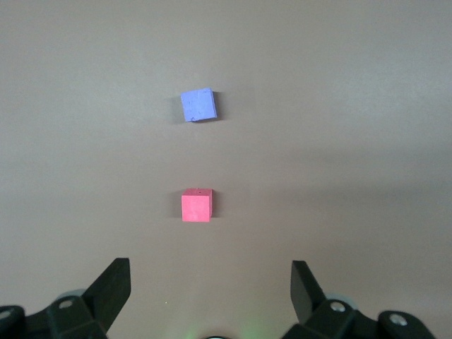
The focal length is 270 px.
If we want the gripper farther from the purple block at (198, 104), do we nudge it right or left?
right

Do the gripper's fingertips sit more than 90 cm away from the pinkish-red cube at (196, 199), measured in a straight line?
no

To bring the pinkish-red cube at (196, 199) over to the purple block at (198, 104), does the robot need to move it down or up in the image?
up

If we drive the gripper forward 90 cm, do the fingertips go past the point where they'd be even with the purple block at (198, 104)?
yes

